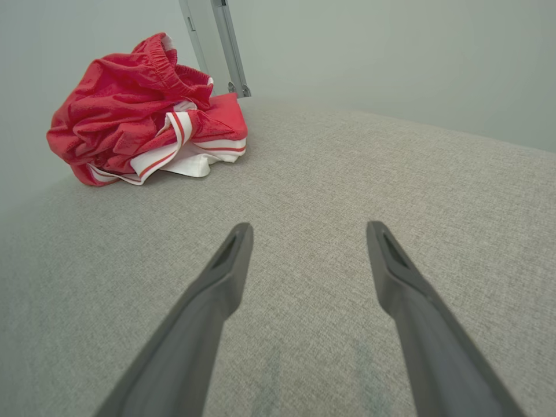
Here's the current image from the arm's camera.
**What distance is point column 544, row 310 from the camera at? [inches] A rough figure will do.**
Relative to the camera, point column 544, row 310 sits at a depth of 6 inches.

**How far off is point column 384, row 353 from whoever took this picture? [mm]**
Looking through the camera, point column 384, row 353 is about 149 millimetres away.

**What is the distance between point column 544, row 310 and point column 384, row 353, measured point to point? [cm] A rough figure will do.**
Going straight from point column 544, row 310 to point column 384, row 353 covers 9 centimetres.

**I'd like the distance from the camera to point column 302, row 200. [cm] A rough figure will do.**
The z-distance from the camera to point column 302, row 200 is 26 centimetres.

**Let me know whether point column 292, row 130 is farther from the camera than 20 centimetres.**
yes

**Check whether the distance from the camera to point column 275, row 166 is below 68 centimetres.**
yes

